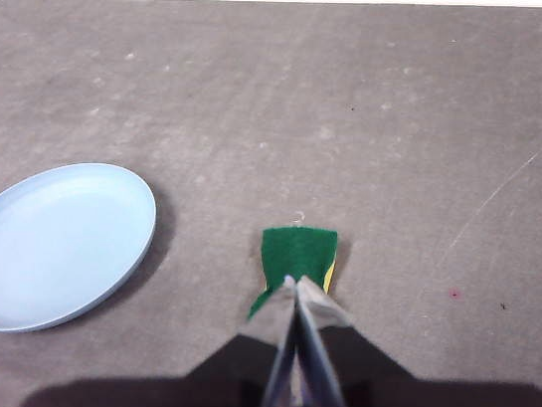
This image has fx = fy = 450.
[INFO] the spot at pixel [441, 205] depth (centimetres): 43.4
[INFO] deeper of the plate at [56, 242] and the cloth at [298, 255]: plate
[INFO] distance camera to the thin pale scratch at [525, 164] (centimetres): 45.4
[INFO] less depth (the spot at pixel [349, 372] vs the spot at pixel [364, 30]): spot at pixel [349, 372]
